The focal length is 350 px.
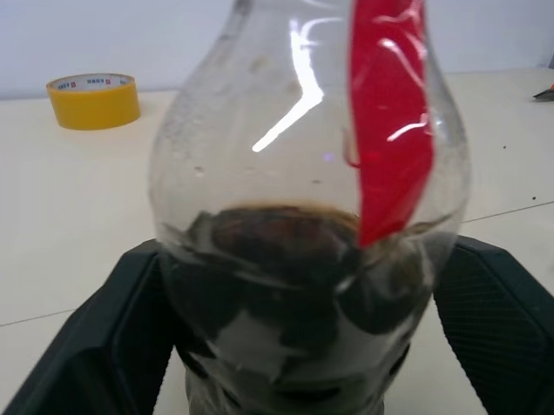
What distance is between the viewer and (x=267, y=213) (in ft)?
0.33

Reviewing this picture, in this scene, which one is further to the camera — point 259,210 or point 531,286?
point 259,210

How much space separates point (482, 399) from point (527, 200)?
25.3 centimetres

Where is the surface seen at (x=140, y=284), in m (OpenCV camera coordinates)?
(-0.027, 0.015, 0.068)

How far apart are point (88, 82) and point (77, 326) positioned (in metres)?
0.42

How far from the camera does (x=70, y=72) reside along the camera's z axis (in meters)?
0.45

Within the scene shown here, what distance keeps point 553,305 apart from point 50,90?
0.43 metres

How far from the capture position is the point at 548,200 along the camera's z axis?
0.27m

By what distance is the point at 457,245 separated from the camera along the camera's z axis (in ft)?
0.27

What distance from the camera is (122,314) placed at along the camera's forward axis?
0.200 ft

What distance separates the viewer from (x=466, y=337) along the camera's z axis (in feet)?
0.25

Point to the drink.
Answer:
(286, 259)

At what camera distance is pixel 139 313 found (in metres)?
0.07

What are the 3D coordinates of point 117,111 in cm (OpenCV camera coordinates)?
(-17.3, -10.4, 37.0)

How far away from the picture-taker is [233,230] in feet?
0.27

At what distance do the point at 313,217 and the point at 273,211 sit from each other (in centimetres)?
1.3

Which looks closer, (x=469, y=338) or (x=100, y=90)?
(x=469, y=338)

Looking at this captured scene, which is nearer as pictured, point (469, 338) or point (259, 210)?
point (469, 338)
